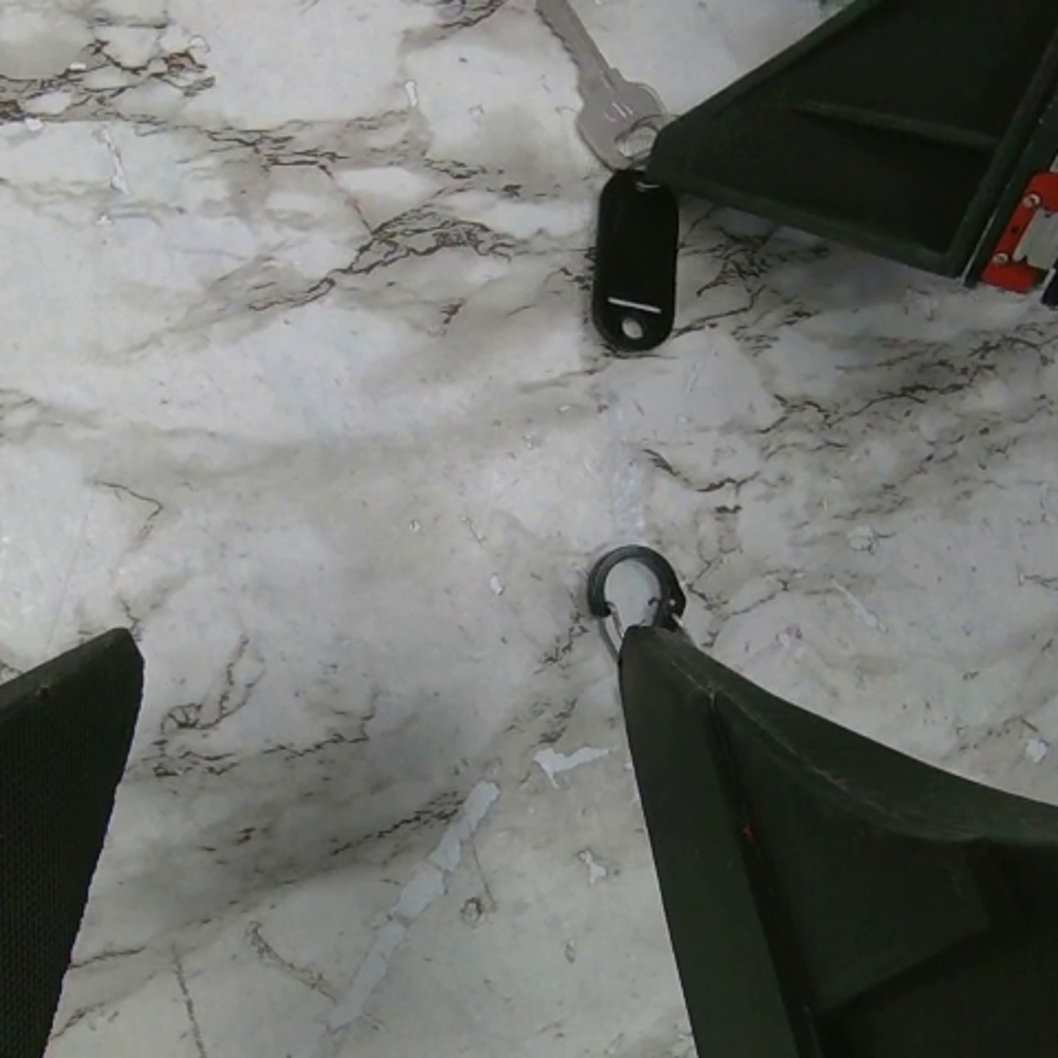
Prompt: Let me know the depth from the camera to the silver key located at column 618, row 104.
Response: 0.224 meters.

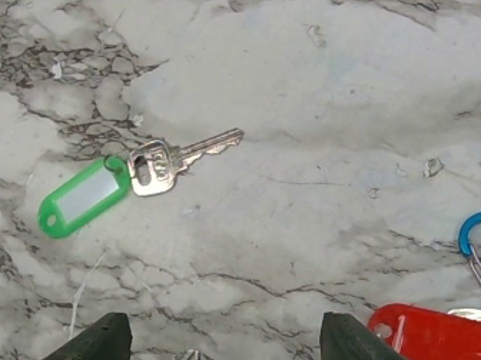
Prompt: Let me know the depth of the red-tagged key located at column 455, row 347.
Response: 0.195 meters.

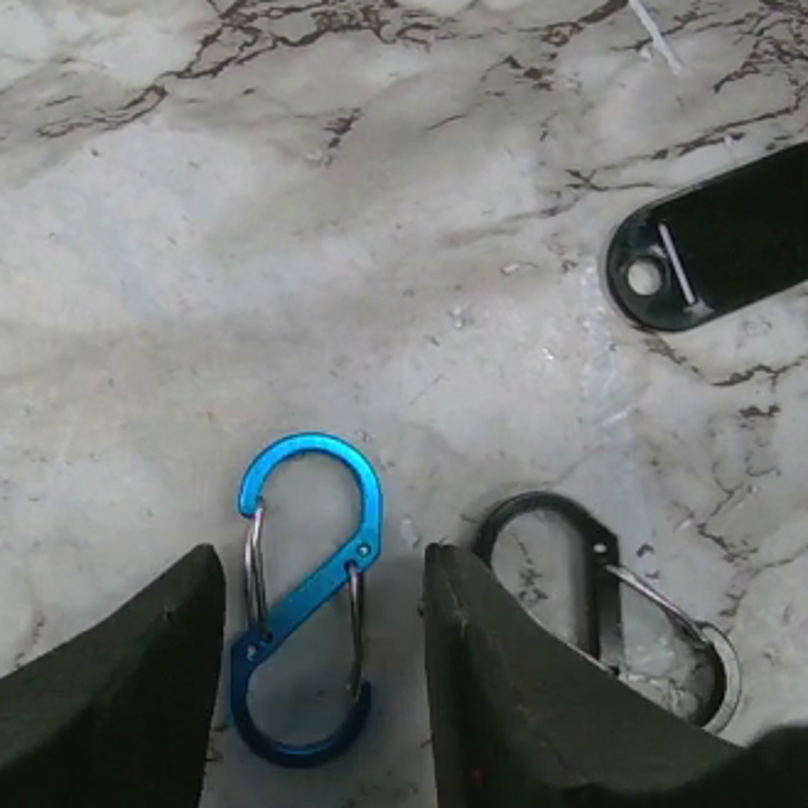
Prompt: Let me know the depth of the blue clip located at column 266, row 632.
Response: 0.152 meters.

